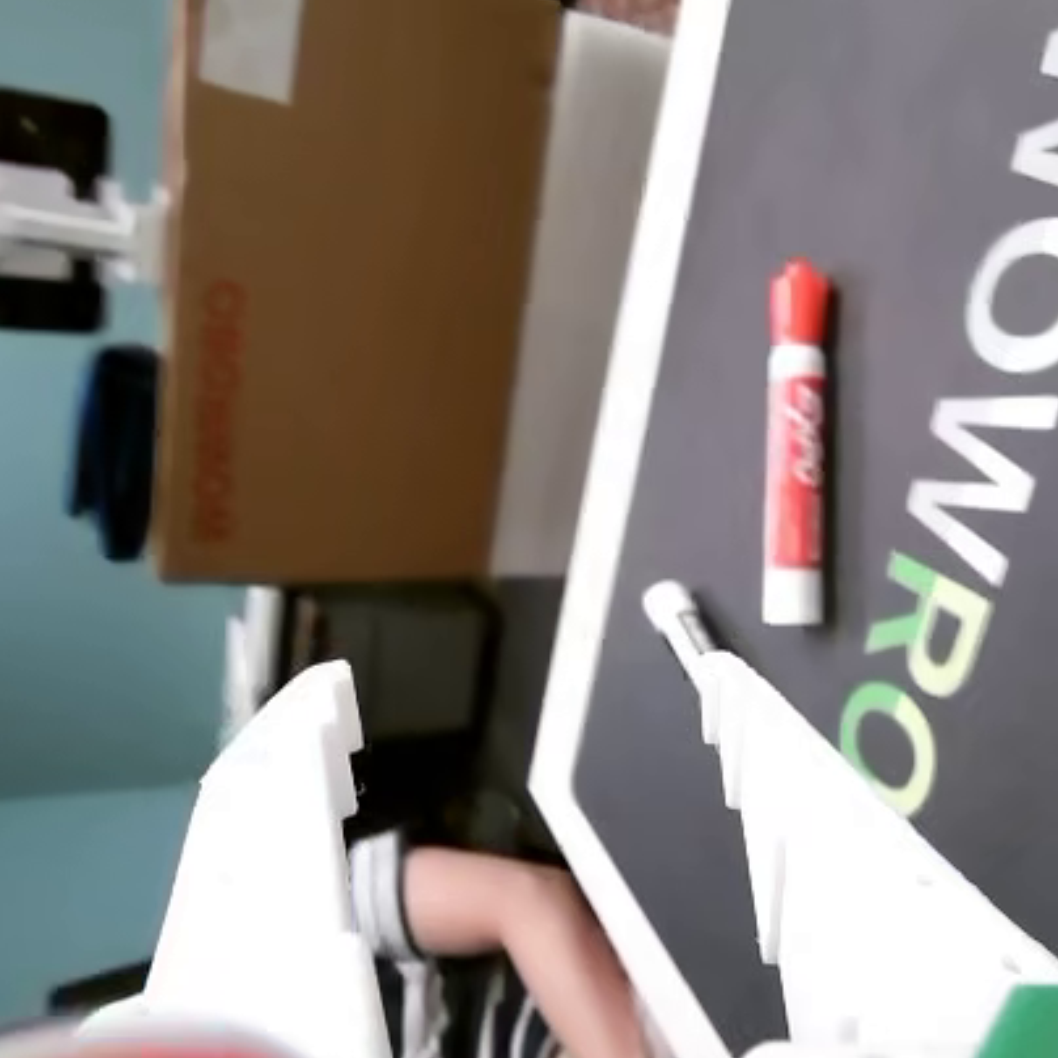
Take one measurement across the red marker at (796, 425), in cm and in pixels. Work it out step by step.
True span: about 12.3 cm
Opposite edges: (792, 625), (801, 261)
Span in pixels = sqrt((801 - 792)^2 + (625 - 261)^2) = 364 px
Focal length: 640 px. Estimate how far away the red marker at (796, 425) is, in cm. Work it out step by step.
Distance from the camera = focal length * true span / span in pixels = 640 * 12.3 / 364 = 21.6 cm
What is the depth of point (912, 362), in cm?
19.6
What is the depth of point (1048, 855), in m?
0.16
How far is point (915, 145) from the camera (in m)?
0.20
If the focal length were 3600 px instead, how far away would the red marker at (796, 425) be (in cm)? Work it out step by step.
Distance from the camera = focal length * true span / span in pixels = 3600 * 12.3 / 364 = 121.6 cm
